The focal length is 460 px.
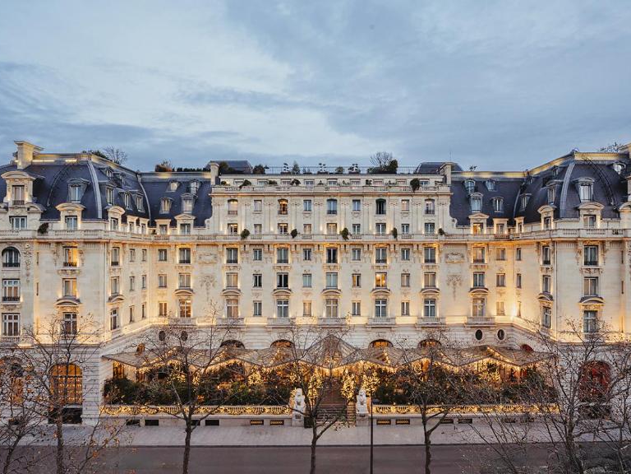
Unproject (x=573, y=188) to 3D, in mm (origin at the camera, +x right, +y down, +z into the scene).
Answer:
(25939, -4836, 45821)

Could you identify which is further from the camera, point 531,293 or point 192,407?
point 531,293

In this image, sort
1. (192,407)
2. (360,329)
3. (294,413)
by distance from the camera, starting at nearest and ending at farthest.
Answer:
1. (192,407)
2. (294,413)
3. (360,329)

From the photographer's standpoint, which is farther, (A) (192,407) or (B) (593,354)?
(B) (593,354)

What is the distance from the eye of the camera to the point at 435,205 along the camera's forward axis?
174 feet

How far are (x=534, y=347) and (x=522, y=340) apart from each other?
211 cm

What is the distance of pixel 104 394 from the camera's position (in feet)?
145

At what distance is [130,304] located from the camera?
49781 mm

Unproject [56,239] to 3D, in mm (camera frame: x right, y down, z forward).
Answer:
(-24769, 278, 45061)

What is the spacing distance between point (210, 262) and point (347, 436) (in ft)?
81.8

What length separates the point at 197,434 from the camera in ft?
133

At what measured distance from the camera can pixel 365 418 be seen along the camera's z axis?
41880mm

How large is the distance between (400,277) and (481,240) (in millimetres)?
10094

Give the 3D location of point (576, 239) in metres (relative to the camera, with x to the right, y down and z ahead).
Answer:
(25.16, 0.28, 43.88)

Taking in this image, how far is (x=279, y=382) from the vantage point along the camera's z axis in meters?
43.4

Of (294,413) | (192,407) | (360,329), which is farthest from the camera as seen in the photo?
(360,329)

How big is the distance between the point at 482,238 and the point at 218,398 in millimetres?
32729

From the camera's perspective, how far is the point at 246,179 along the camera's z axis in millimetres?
54807

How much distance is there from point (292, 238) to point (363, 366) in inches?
642

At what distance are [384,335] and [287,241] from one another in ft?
50.2

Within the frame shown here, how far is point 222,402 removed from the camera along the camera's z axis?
40547 millimetres

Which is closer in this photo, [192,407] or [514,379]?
[192,407]

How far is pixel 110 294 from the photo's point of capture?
46106mm
